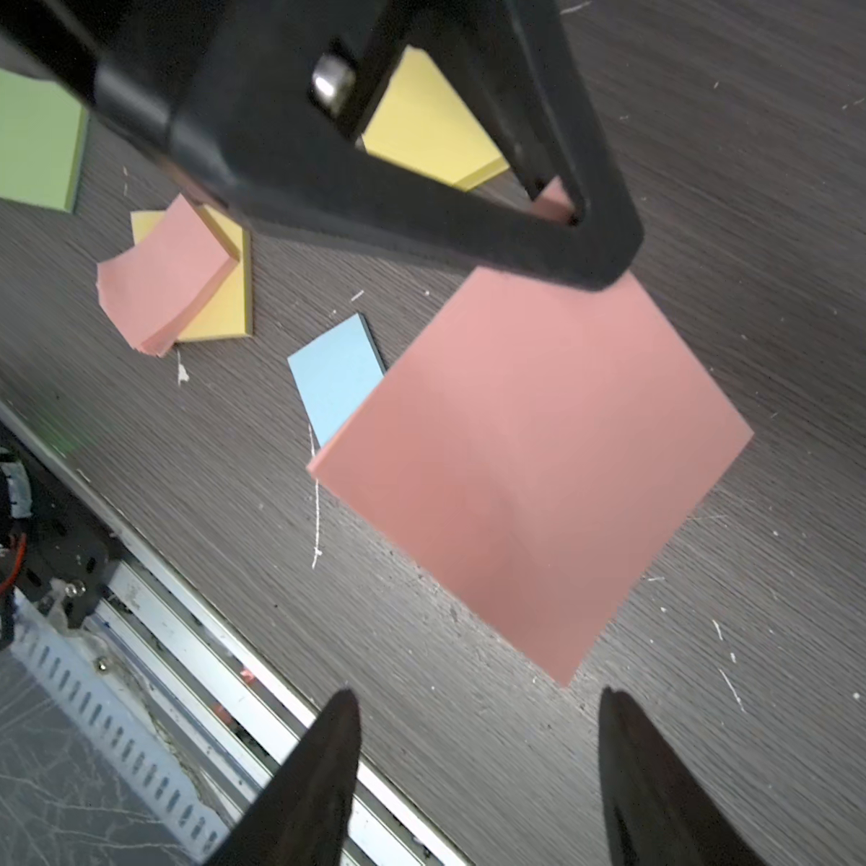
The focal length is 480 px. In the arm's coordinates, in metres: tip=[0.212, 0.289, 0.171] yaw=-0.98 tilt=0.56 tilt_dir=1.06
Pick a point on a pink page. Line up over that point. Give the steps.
Pink page: pixel (544, 437)
Spot straight below the gripper: (574, 554)
Offset right in the image ~ 0.009 m (measured parallel to the ground, though from here the point appears left of the landing spot)
Offset up in the image ~ 0.051 m
Image right, in the arm's axes = (cos(yaw), sin(yaw)) = (cos(-0.98), sin(-0.98)) = (0.557, -0.830)
Image up, in the arm's axes = (-sin(yaw), cos(yaw)) = (0.830, 0.557)
Move = offset right * image right + offset up * image up = 0.009 * (0.557, -0.830) + 0.051 * (0.830, 0.557) = (0.047, 0.021) m
New position = tip + move = (0.212, 0.289) + (0.047, 0.021) = (0.259, 0.310) m
Distance to move = sqrt(0.047**2 + 0.021**2) = 0.051 m
Lined up before the move (within 0.02 m)? 0.051 >= 0.02, so no
